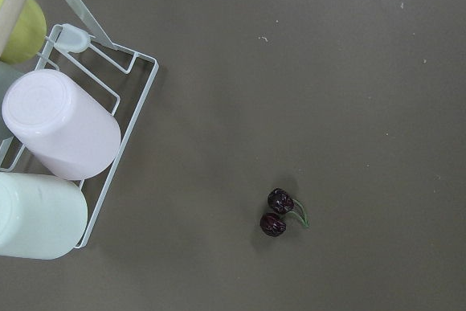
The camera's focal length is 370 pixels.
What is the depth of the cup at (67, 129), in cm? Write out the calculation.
True span ≈ 9.8 cm
Opposite edges: (18, 80), (105, 167)
Span in pixels = sqrt((105 - 18)^2 + (167 - 80)^2) = 123 px
Depth = focal length * true span / span in pixels = 370 * 9.8 / 123 = 29.5 cm
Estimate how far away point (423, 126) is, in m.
0.415
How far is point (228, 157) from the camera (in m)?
0.418
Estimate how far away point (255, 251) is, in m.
0.403
